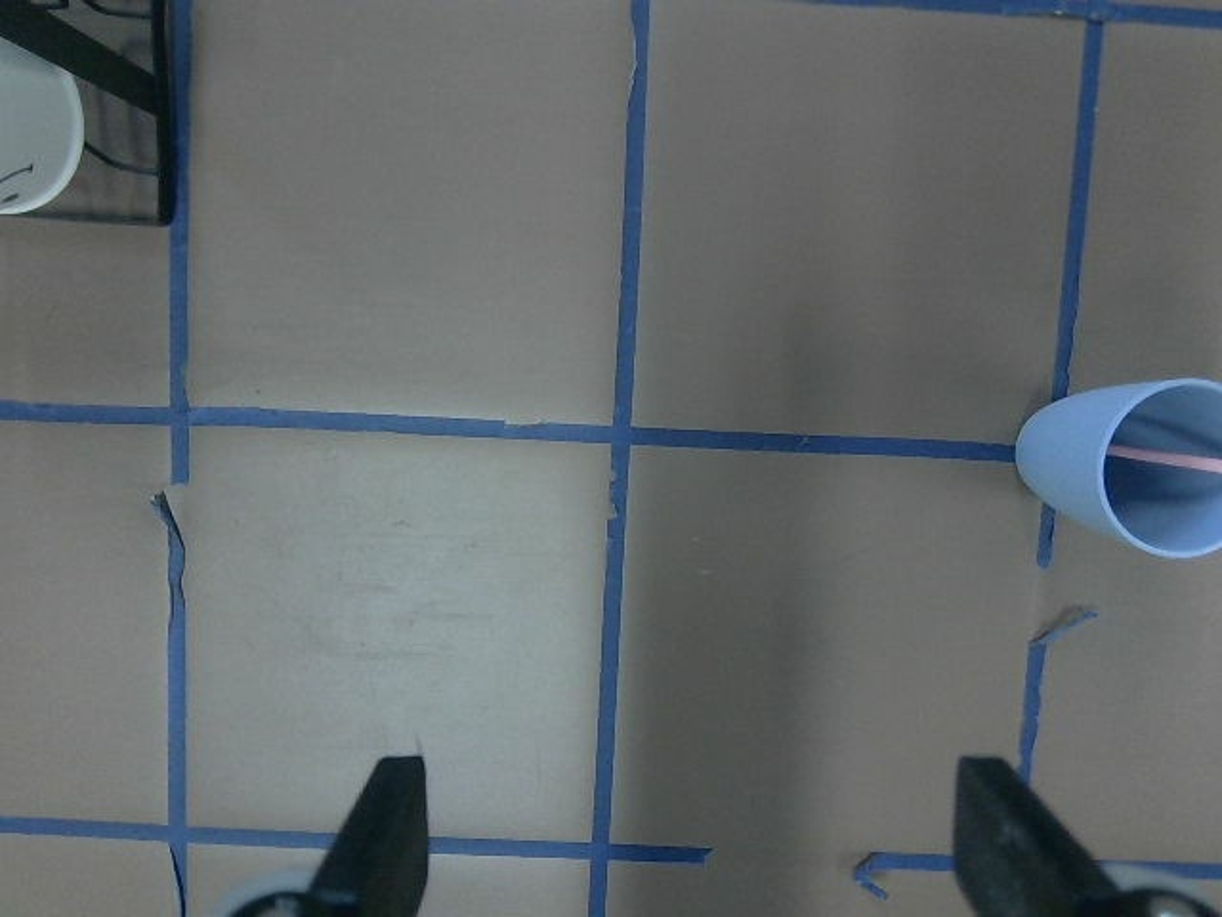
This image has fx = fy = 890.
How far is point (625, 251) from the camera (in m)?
0.475
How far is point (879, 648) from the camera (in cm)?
49.7
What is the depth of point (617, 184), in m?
0.472
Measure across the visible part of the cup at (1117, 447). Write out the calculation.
True size ≈ 7.2 cm
Edge pixels: (1117, 386), (1117, 539)
Apparent size = 539 - 386 = 153 px
